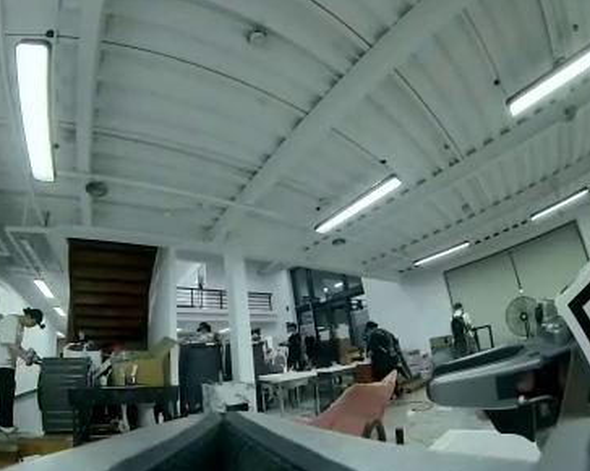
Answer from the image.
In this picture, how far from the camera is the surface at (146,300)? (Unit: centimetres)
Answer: 356.0 cm
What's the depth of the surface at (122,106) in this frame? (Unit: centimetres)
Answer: 151.8 cm
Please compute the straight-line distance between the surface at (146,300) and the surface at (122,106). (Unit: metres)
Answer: 3.225 m
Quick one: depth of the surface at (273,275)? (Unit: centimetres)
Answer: 659.4 cm
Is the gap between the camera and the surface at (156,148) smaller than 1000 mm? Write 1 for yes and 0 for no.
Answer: 0
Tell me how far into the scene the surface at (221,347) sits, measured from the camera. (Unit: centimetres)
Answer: 297.5 cm
